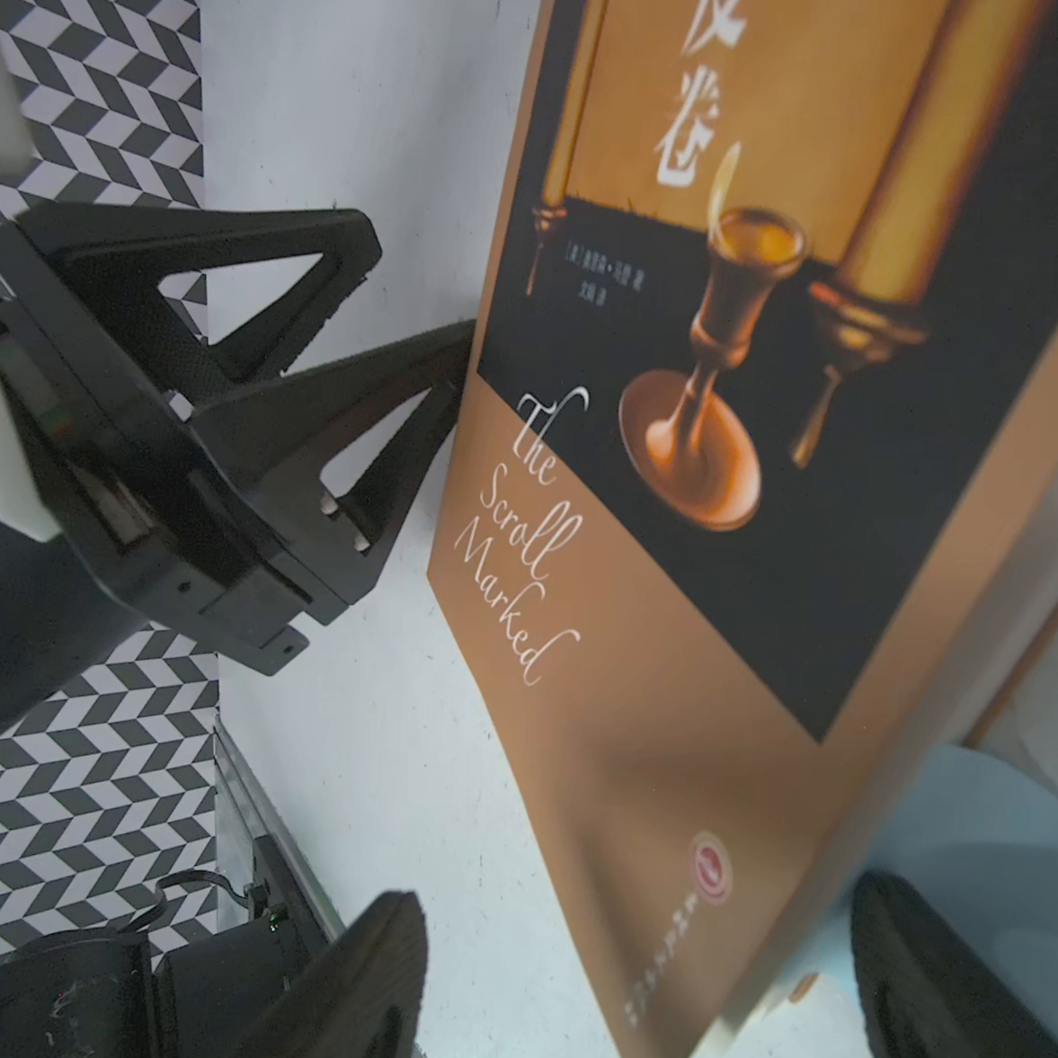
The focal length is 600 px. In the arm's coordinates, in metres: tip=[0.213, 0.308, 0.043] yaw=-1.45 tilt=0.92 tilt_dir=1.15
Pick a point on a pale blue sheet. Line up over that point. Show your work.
Pale blue sheet: at (1044, 888)
Where the gripper would land: (572, 897)
Error right in the image ~ 0.053 m
Error up in the image ~ 0.011 m
Image right, in the arm's axes = (cos(yaw), sin(yaw)) = (cos(-1.45), sin(-1.45)) = (0.121, -0.993)
Image up, in the arm's axes = (-sin(yaw), cos(yaw)) = (0.993, 0.121)
Move = error right * image right + error up * image up = 0.053 * (0.121, -0.993) + 0.011 * (0.993, 0.121) = (0.017, -0.051) m
New position = tip + move = (0.213, 0.308) + (0.017, -0.051) = (0.230, 0.257) m
Distance to move = sqrt(0.017**2 + (-0.051)**2) = 0.054 m
Lined up to begin with (within 0.02 m)? 0.054 >= 0.02, so no
